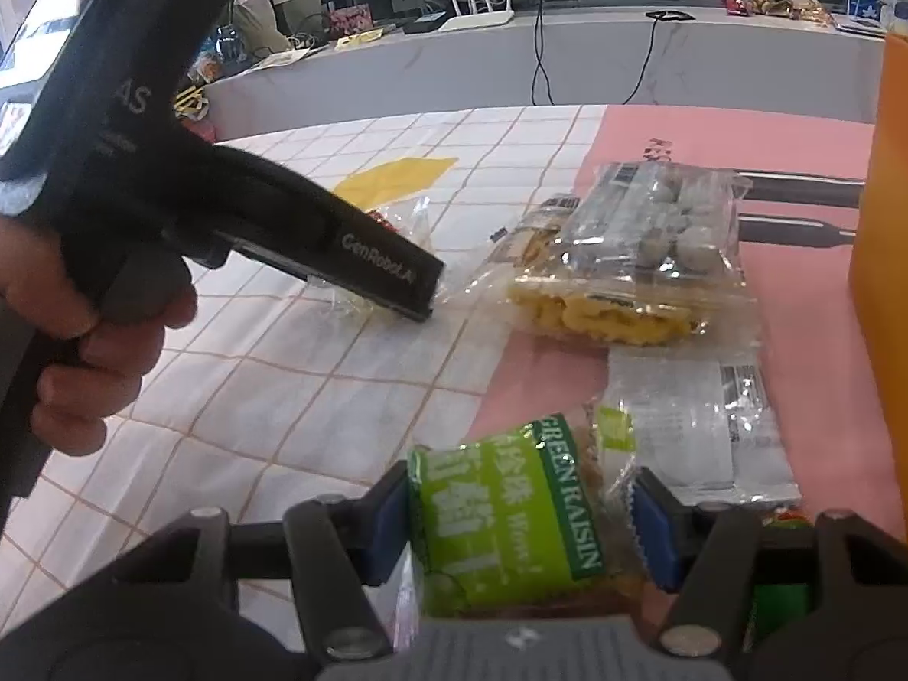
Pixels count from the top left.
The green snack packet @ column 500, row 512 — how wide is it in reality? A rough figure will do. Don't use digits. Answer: Thirty-seven millimetres
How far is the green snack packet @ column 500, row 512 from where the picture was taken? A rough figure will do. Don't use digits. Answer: One hundred nine millimetres
